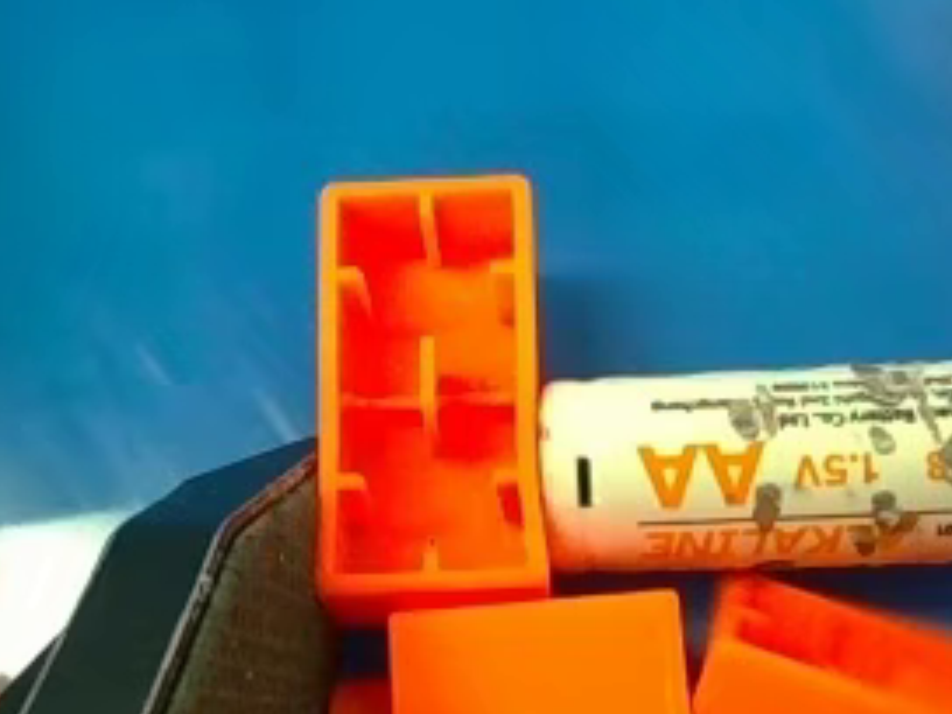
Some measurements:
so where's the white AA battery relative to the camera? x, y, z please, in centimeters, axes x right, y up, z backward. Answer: (2.3, -0.6, -10.0)
